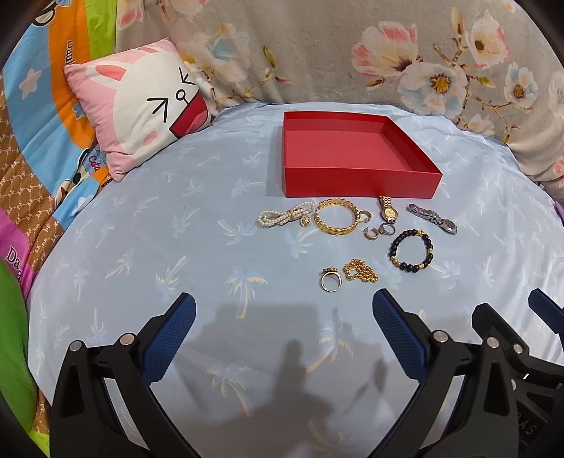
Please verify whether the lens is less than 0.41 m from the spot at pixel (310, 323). Yes.
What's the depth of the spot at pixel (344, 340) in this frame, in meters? Around 0.167 m.
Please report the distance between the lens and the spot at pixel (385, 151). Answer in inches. Around 15.3 in.
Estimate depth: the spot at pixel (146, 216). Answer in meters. Around 0.287 m.
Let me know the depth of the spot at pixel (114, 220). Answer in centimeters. Around 28.6 cm.
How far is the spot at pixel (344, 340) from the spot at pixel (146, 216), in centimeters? Around 31.3 cm.
